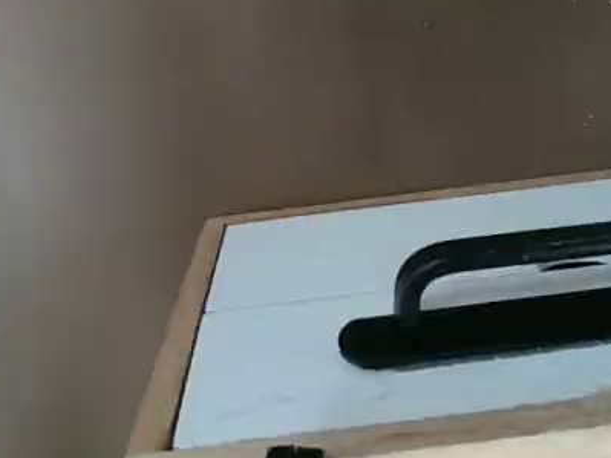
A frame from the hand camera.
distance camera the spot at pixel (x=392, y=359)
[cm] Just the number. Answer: 19.0
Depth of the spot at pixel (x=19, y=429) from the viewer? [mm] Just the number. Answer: 403
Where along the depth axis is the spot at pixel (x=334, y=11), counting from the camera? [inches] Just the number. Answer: 12.3
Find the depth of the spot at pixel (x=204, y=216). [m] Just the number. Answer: 0.350
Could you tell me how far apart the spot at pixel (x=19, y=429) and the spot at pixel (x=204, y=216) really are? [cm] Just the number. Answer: 20.7
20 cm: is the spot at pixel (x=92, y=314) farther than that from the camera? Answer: Yes.
